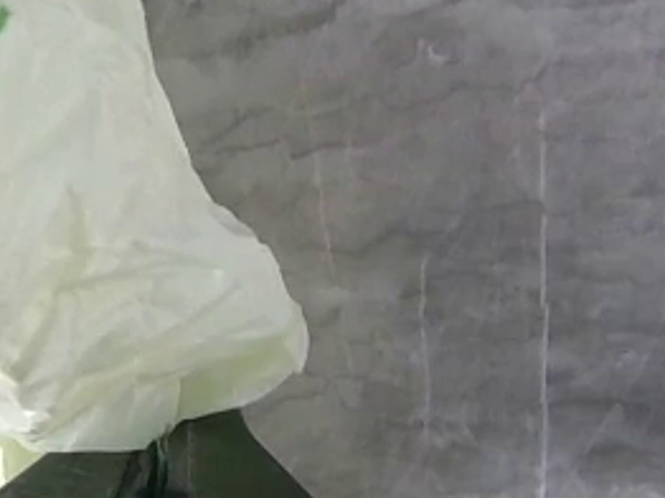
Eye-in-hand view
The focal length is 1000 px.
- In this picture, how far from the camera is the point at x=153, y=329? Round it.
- From the viewpoint of this photo, the point at x=153, y=329 is 13 centimetres away.
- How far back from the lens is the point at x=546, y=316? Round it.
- The z-distance from the camera to the point at x=546, y=316 is 20 centimetres.
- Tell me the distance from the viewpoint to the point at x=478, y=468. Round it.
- In camera coordinates, the point at x=478, y=468 has a depth of 20 centimetres.
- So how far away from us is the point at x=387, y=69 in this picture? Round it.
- The distance between the lens and the point at x=387, y=69 is 19 centimetres.
